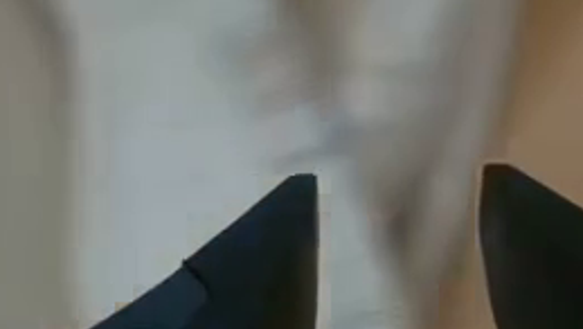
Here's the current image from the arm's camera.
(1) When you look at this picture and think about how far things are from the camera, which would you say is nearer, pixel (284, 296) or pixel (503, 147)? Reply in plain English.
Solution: Pixel (284, 296) is closest.
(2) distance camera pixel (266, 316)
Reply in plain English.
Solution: About 0.066 meters.
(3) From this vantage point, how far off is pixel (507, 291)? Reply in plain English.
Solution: Roughly 0.094 meters.
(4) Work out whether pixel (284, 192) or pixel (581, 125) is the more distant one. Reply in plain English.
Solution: Pixel (581, 125) lies farther out.
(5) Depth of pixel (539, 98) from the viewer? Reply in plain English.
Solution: Close to 0.156 meters.
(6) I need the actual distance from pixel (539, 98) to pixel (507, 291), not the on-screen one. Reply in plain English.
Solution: ~0.074 meters
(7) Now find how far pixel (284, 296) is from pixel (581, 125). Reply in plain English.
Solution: Straight line: 0.102 meters.
